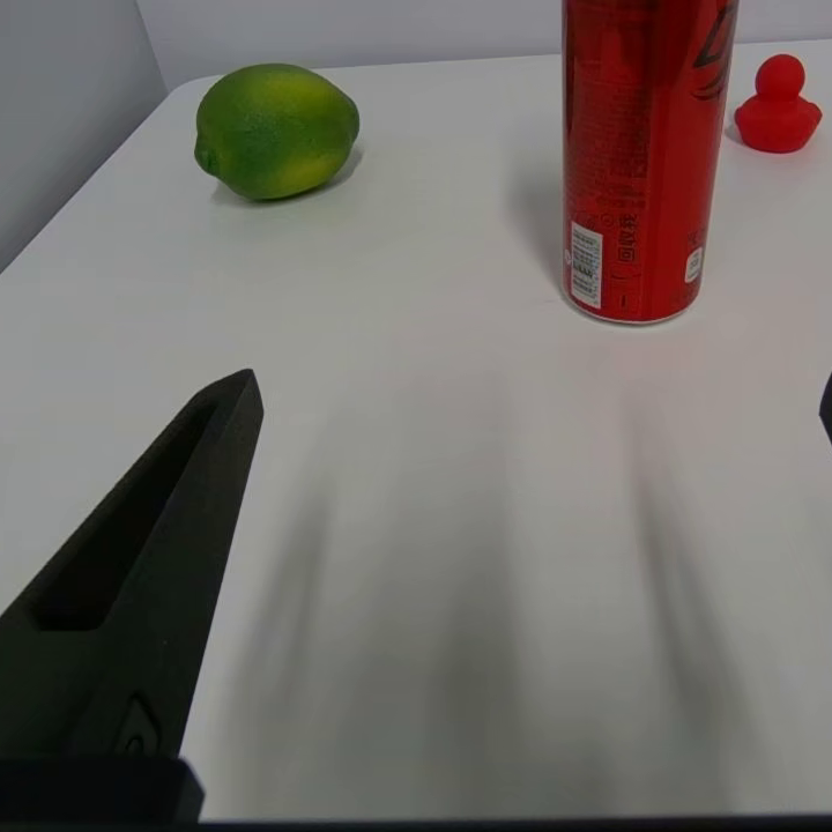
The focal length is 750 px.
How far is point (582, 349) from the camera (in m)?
0.30
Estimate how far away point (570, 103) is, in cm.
25.9
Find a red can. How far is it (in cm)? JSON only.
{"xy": [646, 47], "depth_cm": 23.0}
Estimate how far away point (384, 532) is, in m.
0.23
